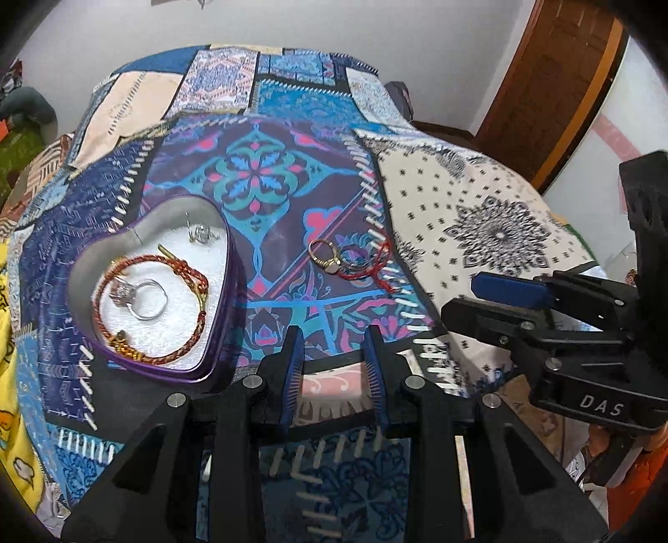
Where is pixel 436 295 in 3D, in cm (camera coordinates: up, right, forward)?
(-1.8, 7.1, 16.9)

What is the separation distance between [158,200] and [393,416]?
19.7cm

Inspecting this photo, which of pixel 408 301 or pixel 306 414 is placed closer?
pixel 306 414

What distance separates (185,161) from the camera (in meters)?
0.17

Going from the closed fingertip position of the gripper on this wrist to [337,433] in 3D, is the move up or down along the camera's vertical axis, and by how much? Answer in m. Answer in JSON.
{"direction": "down", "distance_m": 0.044}

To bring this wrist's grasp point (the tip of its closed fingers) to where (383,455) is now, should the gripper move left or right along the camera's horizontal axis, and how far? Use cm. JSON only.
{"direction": "right", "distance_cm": 2.4}

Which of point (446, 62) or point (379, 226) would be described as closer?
point (379, 226)

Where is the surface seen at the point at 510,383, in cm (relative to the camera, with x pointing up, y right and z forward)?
(-8.3, 12.8, 14.0)

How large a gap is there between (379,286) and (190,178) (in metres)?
0.16

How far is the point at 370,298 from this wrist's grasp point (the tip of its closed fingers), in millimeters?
40

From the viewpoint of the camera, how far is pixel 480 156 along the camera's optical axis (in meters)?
0.30

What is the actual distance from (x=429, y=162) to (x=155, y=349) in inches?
11.06

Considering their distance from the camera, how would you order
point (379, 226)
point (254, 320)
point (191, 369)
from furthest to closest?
point (379, 226) > point (254, 320) > point (191, 369)

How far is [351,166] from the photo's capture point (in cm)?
20.3

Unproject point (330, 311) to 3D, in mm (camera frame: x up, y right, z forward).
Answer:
(-25, -3, 149)

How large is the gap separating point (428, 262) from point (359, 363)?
0.339 feet

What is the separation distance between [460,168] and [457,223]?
0.301 ft

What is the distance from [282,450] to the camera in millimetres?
93

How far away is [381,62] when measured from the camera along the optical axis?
1.13 metres

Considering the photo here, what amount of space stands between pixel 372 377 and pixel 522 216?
0.22 metres

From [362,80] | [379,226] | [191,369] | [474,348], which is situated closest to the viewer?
[191,369]

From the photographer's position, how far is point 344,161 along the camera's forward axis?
8.05 inches

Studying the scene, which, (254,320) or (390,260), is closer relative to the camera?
(254,320)

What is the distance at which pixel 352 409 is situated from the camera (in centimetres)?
11.4

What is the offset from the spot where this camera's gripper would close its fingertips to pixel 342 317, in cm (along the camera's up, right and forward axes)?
(0.7, 0.5, 1.7)

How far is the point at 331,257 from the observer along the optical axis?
0.556ft

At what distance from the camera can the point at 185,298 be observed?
101 millimetres
